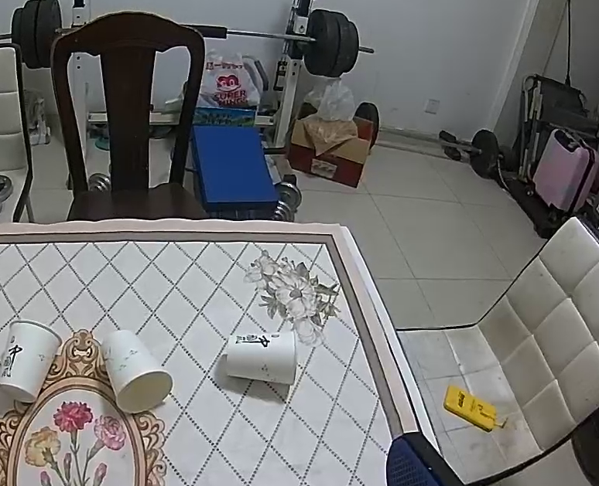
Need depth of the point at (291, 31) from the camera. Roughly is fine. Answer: about 2.1 meters
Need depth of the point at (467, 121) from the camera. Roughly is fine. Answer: about 3.0 meters
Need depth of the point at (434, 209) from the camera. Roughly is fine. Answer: about 2.5 meters
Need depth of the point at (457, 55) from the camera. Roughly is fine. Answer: about 2.7 meters
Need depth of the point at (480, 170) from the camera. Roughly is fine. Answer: about 2.9 meters
